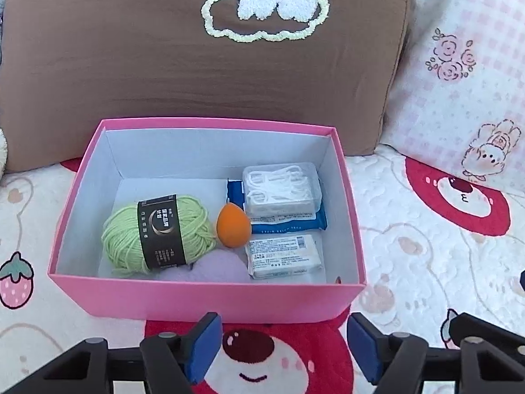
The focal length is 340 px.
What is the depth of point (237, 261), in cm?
36.1
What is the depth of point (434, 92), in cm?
42.5
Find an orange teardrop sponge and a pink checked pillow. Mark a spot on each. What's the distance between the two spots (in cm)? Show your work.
Orange teardrop sponge: at (234, 224), depth ≈ 37.2 cm
Pink checked pillow: at (505, 95), depth ≈ 40.4 cm
Difference in the image plane ≈ 45.9 cm
Depth difference = 40.4 - 37.2 = 3.2 cm
Distance = √(difference in the image plane² + depth difference²) = √(45.9² + 3.2²) = 46.0 cm
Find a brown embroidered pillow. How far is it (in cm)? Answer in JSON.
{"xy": [304, 42], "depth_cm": 35.8}
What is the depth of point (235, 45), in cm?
35.9
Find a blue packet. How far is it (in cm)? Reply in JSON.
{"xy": [276, 224], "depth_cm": 41.8}
